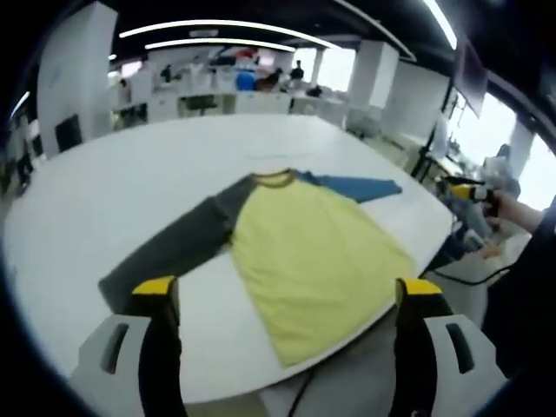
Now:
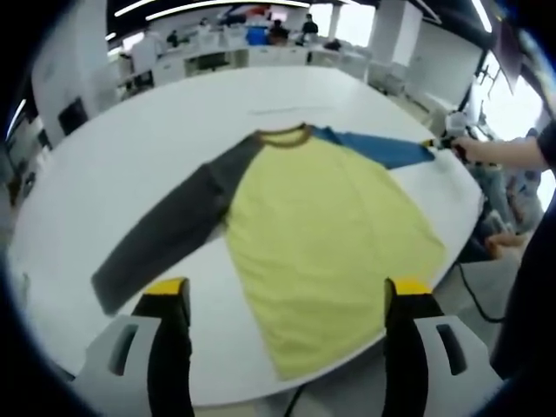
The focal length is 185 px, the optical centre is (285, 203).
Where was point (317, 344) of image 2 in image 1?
[312, 334]
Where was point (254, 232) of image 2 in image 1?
[254, 249]
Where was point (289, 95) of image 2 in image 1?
[276, 143]
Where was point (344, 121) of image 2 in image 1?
[323, 165]
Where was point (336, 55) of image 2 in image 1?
[317, 101]
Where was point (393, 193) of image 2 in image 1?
[364, 221]
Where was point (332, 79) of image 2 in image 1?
[313, 128]
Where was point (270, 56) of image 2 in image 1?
[256, 101]
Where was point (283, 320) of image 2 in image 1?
[282, 315]
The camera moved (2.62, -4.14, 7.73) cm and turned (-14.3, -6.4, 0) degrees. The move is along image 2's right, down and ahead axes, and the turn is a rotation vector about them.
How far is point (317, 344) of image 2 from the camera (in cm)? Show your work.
Match in image 1: (312, 334)
Lens distortion: too large to triangulate
Depth by eye ≈ 17.7 cm
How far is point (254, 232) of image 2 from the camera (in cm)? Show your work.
Match in image 1: (254, 249)
Lens distortion: small
Without the rotation = (254, 249) rotated by (14.3, 6.4, 0) degrees = (276, 202)
Parallax in y = 202 - 232 = -30 px
Pixels from centre = 202 - 203 = -1 px
Depth = (focal length × move down - pixels from centre × move ahead) / parallax = (185 × (-4.14) - (-1) × 7.73) / (-30) = (-765.9 - (-7.73)) / (-30) = -758.17 / (-30) = 25.3 cm
